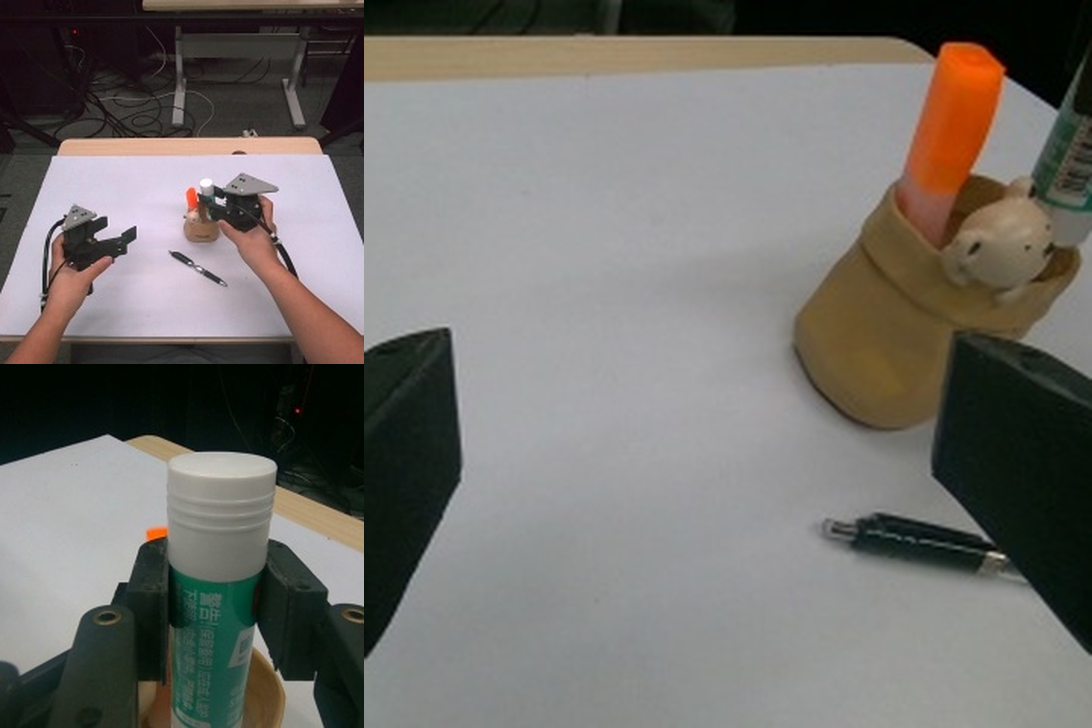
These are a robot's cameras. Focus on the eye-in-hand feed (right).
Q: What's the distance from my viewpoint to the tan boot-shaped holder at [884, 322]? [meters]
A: 0.234
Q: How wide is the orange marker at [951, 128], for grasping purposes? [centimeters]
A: 2.0
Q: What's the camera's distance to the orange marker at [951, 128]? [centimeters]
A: 19.9
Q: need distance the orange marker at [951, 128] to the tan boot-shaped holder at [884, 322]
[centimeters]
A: 6.7
